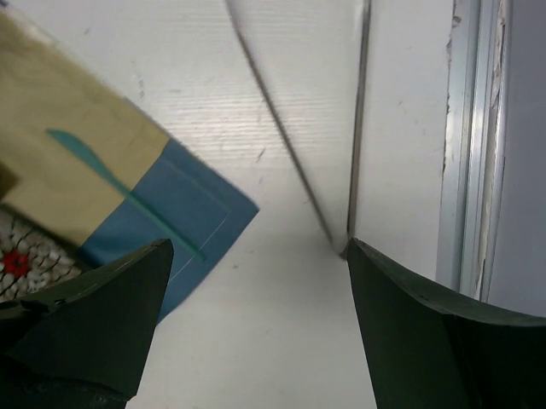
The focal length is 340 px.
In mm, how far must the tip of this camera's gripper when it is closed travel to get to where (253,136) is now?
179

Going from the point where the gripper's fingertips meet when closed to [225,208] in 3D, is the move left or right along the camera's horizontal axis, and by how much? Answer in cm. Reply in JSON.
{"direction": "left", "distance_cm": 3.9}

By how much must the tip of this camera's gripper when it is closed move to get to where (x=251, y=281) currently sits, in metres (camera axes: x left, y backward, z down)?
(0.015, -0.178, 0.054)

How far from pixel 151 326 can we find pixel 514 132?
13.07 inches

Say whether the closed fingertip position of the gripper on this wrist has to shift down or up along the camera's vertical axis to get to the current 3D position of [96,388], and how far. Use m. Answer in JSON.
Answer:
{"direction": "down", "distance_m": 0.031}

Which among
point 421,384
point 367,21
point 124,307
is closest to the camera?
point 421,384

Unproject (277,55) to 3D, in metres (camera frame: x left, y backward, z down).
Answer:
(-0.004, -0.296, -0.137)

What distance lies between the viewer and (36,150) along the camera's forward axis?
12.32 inches

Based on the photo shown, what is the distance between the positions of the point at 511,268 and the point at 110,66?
414 mm

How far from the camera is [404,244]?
1.032 ft

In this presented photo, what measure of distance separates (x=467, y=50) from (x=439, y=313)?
0.305 m

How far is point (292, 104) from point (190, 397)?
0.315m

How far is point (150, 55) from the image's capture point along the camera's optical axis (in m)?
0.301

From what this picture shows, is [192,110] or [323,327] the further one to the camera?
[323,327]

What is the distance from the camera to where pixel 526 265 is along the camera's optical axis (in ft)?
0.969

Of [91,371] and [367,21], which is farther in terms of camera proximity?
[367,21]

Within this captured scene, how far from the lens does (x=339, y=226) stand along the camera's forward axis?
1.033ft

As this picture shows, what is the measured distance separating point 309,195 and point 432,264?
0.135 m

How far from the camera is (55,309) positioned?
0.238 feet

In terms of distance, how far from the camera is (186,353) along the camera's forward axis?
13.45 inches

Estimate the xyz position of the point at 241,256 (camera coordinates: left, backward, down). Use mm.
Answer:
(31, -324, 46)

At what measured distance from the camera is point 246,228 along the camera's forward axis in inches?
12.59

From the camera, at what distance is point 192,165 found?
1.024ft

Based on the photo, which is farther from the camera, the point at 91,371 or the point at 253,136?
the point at 253,136

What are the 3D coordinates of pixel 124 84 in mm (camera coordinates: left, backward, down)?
(137, -305, -115)

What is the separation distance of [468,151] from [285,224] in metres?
0.181

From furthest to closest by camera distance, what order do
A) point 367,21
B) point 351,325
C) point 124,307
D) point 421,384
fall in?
point 351,325, point 367,21, point 124,307, point 421,384
